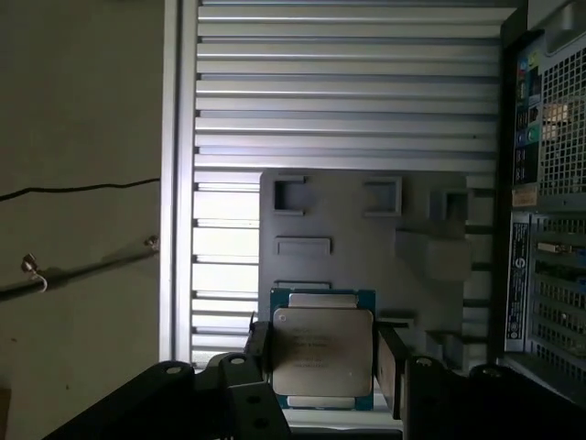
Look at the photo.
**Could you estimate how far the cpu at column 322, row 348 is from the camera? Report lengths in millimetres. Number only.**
154

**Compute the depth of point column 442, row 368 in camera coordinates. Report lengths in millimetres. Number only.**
110

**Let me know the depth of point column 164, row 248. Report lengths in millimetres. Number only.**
398

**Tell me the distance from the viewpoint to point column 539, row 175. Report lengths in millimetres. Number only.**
321

